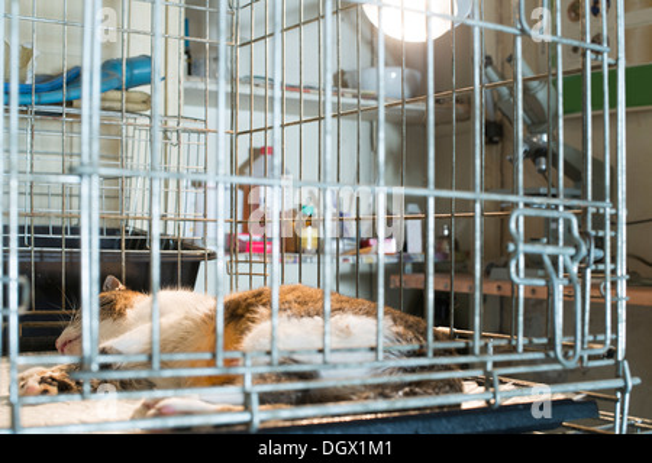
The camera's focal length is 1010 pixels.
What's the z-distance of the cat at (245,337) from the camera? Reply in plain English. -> Its depth is about 108 centimetres.
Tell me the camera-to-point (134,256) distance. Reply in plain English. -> Looks like 149 centimetres.
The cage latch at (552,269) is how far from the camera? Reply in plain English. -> Looks like 95 centimetres.
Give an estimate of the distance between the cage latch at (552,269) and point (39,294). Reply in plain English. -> Roughly 84 centimetres.
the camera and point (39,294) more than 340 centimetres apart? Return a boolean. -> false
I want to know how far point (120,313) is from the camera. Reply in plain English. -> It's 136 centimetres away.
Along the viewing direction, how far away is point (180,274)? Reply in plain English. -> Roughly 151 centimetres.
